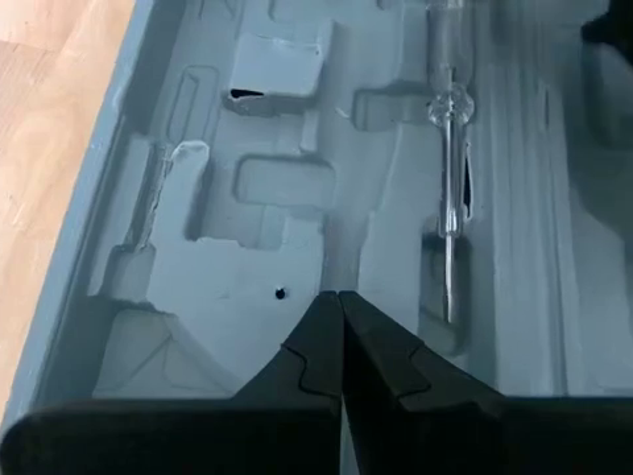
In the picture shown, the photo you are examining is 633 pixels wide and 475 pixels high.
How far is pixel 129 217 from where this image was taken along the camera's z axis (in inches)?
4.93

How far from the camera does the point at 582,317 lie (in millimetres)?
121

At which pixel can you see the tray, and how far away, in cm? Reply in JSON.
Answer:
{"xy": [272, 284], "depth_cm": 11.8}

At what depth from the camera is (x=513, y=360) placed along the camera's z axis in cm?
11.3

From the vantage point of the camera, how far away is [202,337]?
113 mm

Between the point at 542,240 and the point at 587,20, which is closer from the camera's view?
the point at 542,240

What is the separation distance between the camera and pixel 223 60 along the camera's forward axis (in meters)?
0.147

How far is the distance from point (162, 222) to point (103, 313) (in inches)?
1.20

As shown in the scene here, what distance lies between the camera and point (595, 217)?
0.131 m

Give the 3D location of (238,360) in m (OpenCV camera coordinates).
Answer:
(-0.021, 0.033, 0.112)

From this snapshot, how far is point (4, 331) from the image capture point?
127mm

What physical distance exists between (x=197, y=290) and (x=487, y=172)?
9.2 cm

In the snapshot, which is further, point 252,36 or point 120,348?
point 252,36

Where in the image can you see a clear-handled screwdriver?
(446, 172)

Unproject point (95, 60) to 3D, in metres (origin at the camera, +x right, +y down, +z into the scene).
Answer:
(-0.085, -0.068, 0.161)

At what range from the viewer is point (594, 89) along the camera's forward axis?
0.474 ft

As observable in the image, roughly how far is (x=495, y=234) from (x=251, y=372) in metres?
0.078

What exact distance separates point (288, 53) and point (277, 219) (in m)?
0.058

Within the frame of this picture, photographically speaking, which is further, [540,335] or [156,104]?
[156,104]
